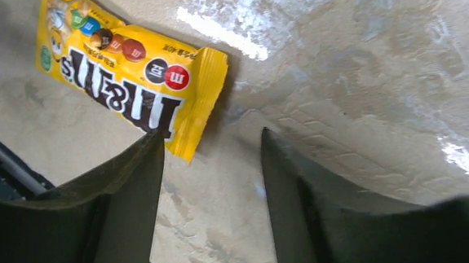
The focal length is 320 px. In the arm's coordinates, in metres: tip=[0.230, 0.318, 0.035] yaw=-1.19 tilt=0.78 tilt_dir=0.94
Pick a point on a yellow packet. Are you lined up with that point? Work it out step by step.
Yellow packet: at (160, 82)
Spot straight below the gripper: (232, 122)
Error right in the image ≈ -0.028 m
Error up in the image ≈ 0.023 m
Image right, in the arm's axes = (cos(yaw), sin(yaw)) = (cos(-1.19), sin(-1.19)) = (0.372, -0.928)
Image up, in the arm's axes = (-sin(yaw), cos(yaw)) = (0.928, 0.372)
Move = error right × image right + error up × image up = -0.028 × (0.372, -0.928) + 0.023 × (0.928, 0.372) = (0.011, 0.035) m
New position = tip + move = (0.230, 0.318) + (0.011, 0.035) = (0.241, 0.353) m
Distance to move = √(0.011² + 0.035²) = 0.037 m
Lined up (within 0.02 m)? 0.037 ≥ 0.02, so no
